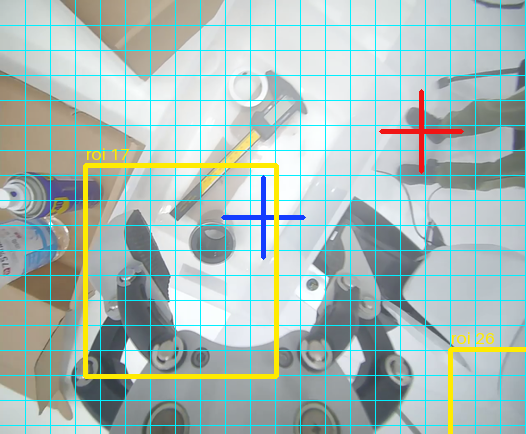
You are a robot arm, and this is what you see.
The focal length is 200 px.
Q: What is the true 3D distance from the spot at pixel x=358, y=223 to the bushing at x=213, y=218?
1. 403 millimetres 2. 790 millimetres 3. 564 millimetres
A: 2.
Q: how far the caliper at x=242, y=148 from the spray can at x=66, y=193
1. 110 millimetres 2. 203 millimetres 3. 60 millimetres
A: 2.
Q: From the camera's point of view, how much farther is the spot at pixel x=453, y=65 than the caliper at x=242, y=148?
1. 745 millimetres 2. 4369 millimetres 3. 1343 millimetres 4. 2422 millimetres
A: 1.
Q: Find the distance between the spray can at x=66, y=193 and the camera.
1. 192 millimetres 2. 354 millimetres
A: 1.
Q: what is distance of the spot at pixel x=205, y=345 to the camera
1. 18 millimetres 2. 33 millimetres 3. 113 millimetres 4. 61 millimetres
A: 4.
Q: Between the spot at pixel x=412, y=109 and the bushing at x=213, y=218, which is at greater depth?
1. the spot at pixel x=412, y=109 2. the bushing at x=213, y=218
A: 1.
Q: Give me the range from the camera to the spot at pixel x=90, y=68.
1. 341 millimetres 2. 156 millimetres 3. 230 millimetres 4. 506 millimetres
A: 3.
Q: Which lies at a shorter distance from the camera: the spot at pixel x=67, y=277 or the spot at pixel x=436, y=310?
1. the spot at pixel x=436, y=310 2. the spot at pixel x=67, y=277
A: 2.
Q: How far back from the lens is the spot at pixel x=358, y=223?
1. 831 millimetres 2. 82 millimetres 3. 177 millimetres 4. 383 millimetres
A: 1.
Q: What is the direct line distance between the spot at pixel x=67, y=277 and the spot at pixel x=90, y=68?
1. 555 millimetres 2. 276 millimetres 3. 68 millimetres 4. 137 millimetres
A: 2.
